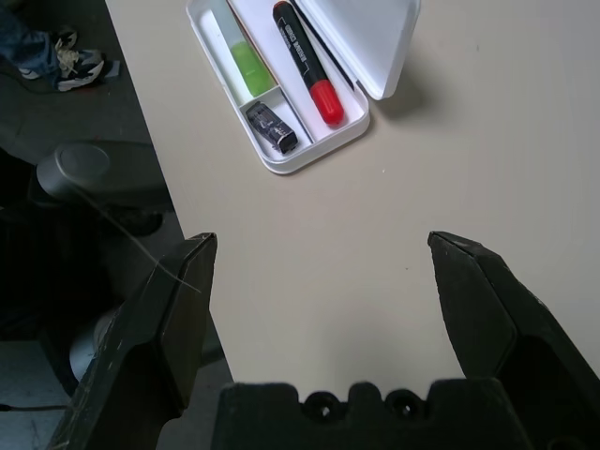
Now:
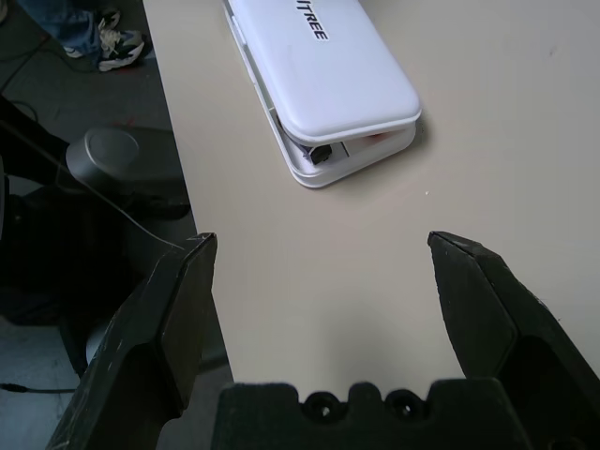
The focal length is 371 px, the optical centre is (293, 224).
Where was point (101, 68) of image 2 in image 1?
[60, 89]
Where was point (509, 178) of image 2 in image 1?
[457, 153]
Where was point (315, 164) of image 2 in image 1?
[284, 153]
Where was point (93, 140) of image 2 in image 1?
[63, 155]
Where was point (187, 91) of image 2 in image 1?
[158, 96]
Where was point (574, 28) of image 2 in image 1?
[500, 23]
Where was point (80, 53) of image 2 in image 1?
[37, 74]
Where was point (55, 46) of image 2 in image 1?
[10, 68]
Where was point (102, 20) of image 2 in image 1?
[59, 40]
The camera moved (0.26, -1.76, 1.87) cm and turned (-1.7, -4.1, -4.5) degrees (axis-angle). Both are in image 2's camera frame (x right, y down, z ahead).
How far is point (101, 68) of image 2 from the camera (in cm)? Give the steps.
In image 1: (60, 89)
Lens distortion: small
Without the rotation = (60, 89) rotated by (1.7, 4.1, 4.5) degrees = (104, 66)
Shift in x = 104 − 101 = 3 px, too small to triangulate
Depth ≈ 137.7 cm
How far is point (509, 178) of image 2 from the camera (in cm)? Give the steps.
In image 1: (457, 153)
Lens distortion: small
Without the rotation = (457, 153) rotated by (1.7, 4.1, 4.5) degrees = (497, 153)
Shift in y = 153 − 178 = -25 px
Pixels from centre = 153 − 224 = -71 px
Depth = (focal length × move down − pixels from centre × move ahead) / shift = (371 × (-1.76) − (-71) × 1.87) / (-25) = (-652.96 − (-132.77)) / (-25) = -520.19 / (-25) = 20.8 cm
